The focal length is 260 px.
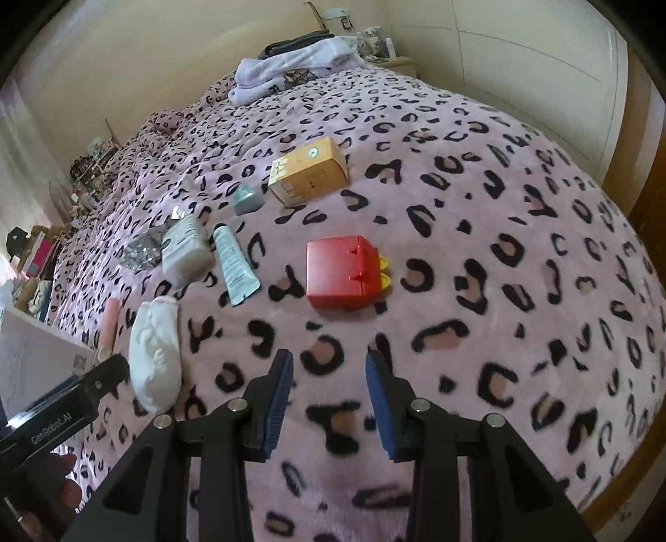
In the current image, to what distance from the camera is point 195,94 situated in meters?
1.110

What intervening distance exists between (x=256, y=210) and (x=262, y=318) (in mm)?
153

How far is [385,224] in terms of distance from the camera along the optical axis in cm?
23.6

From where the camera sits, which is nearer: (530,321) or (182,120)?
(530,321)

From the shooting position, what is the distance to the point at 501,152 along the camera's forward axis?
0.766 feet

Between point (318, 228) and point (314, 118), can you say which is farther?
point (314, 118)

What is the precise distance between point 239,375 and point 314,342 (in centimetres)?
7.5

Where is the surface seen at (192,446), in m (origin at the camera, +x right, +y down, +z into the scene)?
(-0.041, 0.048, 0.060)

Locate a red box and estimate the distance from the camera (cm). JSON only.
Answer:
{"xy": [339, 271], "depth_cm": 19.6}

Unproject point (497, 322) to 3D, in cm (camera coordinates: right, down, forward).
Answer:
(13.3, 2.7, 16.8)

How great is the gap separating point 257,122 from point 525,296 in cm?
63.6

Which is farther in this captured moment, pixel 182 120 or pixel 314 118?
pixel 182 120

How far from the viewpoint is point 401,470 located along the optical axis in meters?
0.137

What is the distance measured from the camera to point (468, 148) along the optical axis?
0.820 ft

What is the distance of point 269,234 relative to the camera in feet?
0.881

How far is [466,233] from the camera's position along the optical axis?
0.691ft

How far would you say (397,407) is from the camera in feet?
0.242

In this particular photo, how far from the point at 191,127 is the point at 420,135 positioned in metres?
0.968

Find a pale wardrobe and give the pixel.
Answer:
(520, 63)
